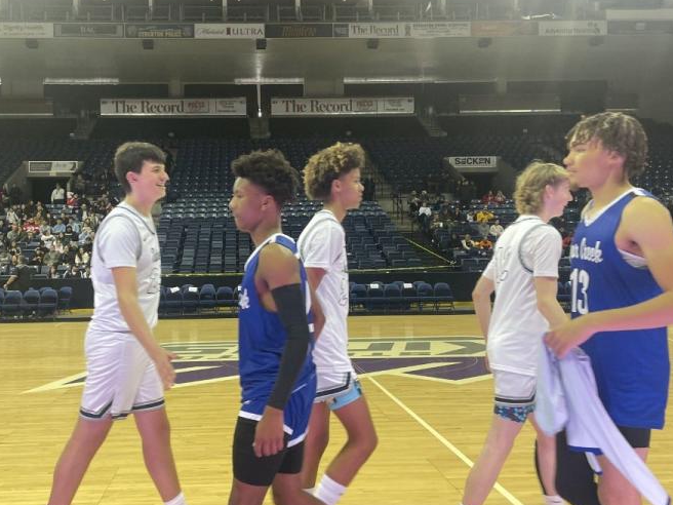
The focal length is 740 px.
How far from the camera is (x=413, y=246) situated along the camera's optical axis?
18933mm

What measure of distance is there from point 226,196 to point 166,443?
18.1 metres

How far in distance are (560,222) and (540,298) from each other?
16.8 m

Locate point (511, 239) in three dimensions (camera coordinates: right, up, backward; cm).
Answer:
(76, 6, -328)

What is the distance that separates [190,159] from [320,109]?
18.9 ft

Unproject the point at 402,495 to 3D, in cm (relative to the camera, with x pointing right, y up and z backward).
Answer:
(35, -131, -403)

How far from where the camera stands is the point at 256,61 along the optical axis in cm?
2586

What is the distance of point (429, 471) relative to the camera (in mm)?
4497

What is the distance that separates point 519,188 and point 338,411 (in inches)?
50.6

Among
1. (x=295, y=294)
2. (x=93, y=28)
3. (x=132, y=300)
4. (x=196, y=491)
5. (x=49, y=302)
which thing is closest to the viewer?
(x=295, y=294)

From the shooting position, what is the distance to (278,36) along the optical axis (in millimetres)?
21866

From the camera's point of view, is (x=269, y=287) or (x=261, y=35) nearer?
(x=269, y=287)

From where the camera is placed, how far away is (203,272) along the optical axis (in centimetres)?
1593

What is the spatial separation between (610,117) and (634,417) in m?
0.86

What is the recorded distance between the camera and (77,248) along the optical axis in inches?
649

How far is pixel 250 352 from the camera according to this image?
232cm

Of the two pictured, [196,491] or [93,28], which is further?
[93,28]

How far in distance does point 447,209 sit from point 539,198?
55.7ft

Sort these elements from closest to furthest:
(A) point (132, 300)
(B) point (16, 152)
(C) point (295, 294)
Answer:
(C) point (295, 294), (A) point (132, 300), (B) point (16, 152)

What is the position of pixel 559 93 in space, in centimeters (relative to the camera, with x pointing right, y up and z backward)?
(891, 637, -3034)

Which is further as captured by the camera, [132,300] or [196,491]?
[196,491]

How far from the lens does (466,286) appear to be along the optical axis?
631 inches

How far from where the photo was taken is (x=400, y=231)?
814 inches
